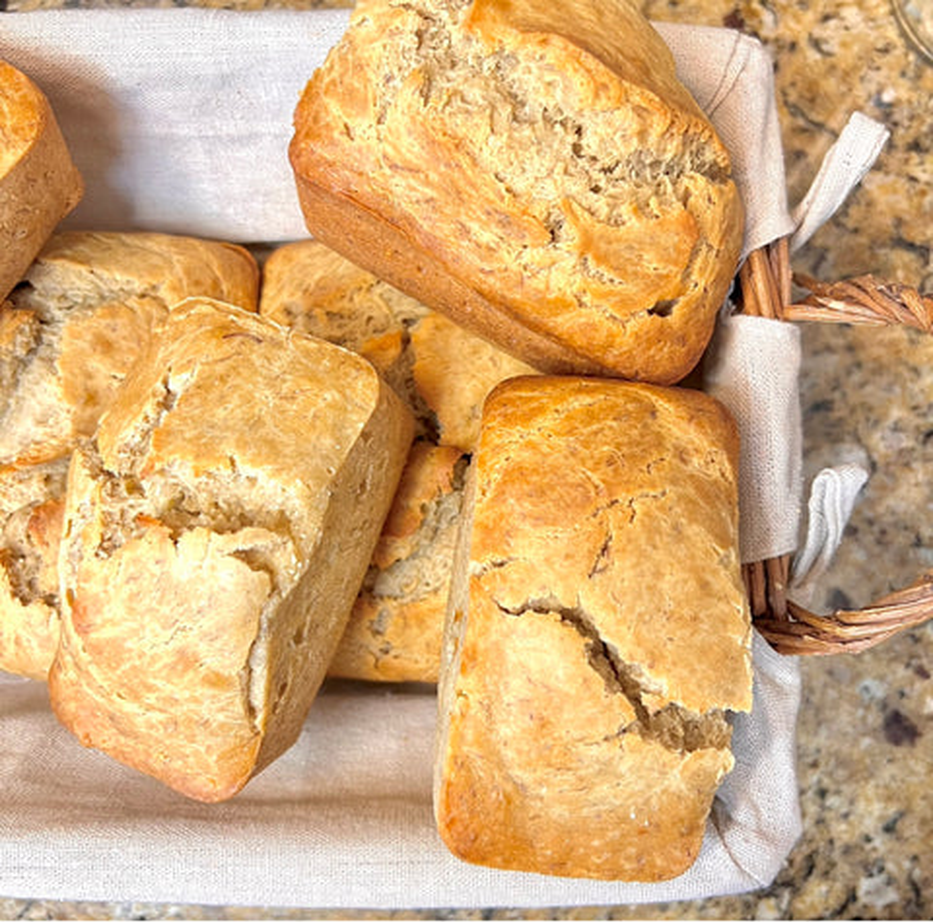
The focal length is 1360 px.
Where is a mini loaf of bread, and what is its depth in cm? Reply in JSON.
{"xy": [591, 630], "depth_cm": 36.7}
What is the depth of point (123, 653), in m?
0.375
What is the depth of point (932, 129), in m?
0.489
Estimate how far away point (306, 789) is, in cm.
44.4
